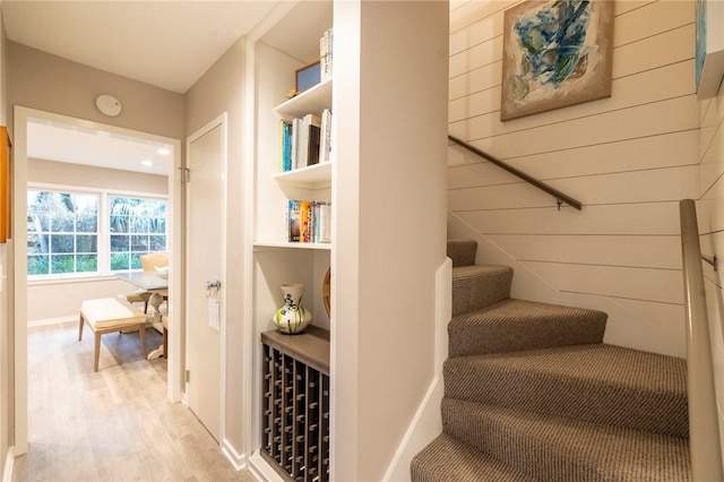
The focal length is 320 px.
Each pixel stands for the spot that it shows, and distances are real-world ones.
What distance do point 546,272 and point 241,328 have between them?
188cm

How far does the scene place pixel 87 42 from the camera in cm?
192

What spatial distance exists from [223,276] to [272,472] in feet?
3.79

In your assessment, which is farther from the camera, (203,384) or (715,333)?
(203,384)

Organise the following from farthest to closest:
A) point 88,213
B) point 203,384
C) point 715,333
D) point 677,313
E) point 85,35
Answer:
point 88,213
point 203,384
point 85,35
point 677,313
point 715,333

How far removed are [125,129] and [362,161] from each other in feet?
6.94

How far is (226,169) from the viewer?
6.61 feet

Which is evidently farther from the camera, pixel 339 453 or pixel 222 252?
pixel 222 252

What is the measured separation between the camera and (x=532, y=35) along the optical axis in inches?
79.6

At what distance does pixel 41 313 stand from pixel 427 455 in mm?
6051

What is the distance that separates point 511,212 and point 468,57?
3.90 feet

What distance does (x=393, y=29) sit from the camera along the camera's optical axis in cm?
126

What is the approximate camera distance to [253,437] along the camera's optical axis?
191 centimetres

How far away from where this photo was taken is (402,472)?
1288 mm

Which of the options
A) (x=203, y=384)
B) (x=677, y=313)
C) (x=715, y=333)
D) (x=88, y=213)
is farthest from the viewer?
(x=88, y=213)

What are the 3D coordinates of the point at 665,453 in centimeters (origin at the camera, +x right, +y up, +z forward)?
(101, -70, 107)

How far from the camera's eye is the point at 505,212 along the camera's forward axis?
2160 millimetres

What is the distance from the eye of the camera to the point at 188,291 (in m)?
2.54

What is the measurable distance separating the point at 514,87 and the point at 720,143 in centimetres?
135

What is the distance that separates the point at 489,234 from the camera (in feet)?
7.35

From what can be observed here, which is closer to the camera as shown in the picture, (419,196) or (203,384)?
(419,196)

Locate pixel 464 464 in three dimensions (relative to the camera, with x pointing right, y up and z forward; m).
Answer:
(0.41, -0.89, 1.28)

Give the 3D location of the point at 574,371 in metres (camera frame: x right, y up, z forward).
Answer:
(0.88, -0.54, 1.34)
